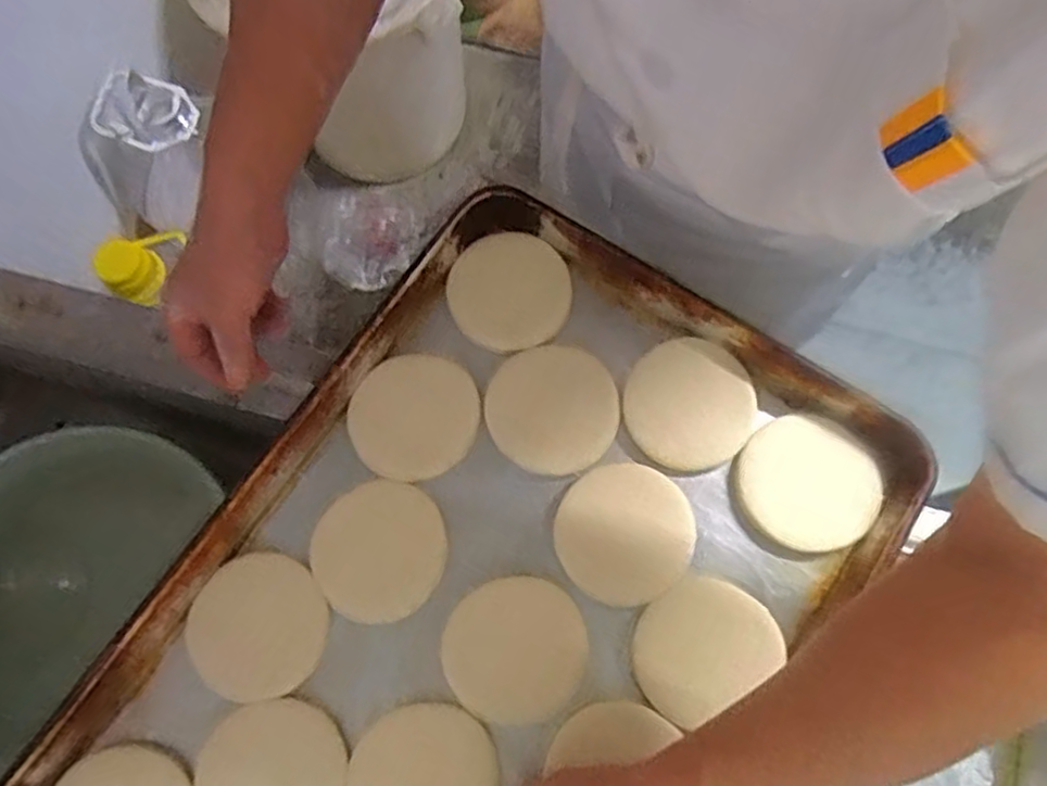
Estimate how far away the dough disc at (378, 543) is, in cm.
54.2
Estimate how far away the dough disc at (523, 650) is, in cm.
51.8
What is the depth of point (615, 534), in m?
0.538
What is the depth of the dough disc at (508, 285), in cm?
60.5
